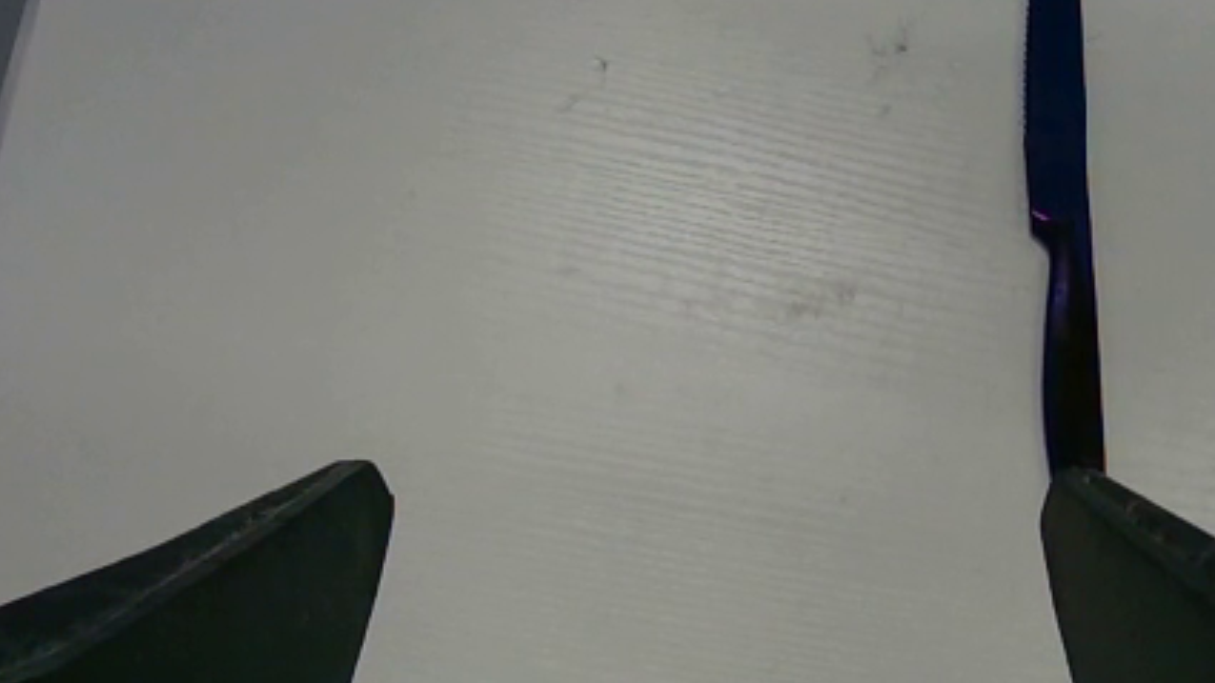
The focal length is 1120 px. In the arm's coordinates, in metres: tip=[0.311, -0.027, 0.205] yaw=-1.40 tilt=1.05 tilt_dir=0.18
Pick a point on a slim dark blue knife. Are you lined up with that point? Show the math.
Slim dark blue knife: pixel (1056, 10)
Spot straight below the gripper: (748, 525)
Error right in the image ≈ 0.096 m
Error up in the image ≈ 0.161 m
Image right, in the arm's axes = (cos(yaw), sin(yaw)) = (cos(-1.40), sin(-1.40)) = (0.170, -0.985)
Image up, in the arm's axes = (-sin(yaw), cos(yaw)) = (0.985, 0.170)
Move = error right × image right + error up × image up = 0.096 × (0.170, -0.985) + 0.161 × (0.985, 0.170) = (0.175, -0.067) m
Target = tip + move = (0.311, -0.027) + (0.175, -0.067) = (0.486, -0.094) m
Distance to move = √(0.175² + (-0.067)²) = 0.187 m
Lined up (within 0.02 m)? 0.187 ≥ 0.02, so no
